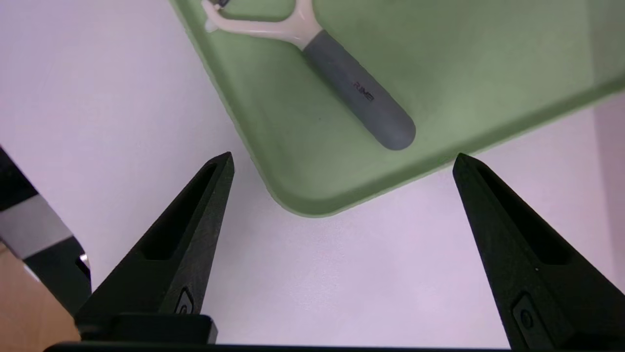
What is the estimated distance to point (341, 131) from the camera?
20.4cm

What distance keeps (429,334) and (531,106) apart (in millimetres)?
194

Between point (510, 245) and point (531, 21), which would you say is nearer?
point (510, 245)

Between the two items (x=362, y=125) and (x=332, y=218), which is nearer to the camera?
(x=362, y=125)

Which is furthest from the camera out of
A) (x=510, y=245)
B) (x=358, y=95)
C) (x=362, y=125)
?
(x=362, y=125)

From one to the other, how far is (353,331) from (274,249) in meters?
0.100

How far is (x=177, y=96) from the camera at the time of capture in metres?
0.192

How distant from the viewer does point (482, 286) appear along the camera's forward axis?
25.4 centimetres

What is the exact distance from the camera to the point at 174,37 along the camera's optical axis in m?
0.181

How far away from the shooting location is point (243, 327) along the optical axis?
9.81 inches

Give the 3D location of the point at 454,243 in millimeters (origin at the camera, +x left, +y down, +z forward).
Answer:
(-106, 50, 239)

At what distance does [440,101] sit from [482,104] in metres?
0.029

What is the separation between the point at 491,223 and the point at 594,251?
240mm

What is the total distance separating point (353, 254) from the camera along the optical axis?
0.236 metres

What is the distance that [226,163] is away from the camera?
0.119 m

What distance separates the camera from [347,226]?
22.8 cm

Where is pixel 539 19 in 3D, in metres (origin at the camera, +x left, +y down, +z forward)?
(-0.137, -0.097, 0.191)

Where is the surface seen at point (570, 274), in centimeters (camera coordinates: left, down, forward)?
(-5.7, 2.1, 7.0)

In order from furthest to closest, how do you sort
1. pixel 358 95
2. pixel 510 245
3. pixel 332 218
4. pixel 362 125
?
1. pixel 332 218
2. pixel 362 125
3. pixel 358 95
4. pixel 510 245

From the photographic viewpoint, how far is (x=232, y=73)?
18.9 centimetres

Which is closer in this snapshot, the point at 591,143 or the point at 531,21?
the point at 531,21

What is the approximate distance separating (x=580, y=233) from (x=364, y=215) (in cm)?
17.5

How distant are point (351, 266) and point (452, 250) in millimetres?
78
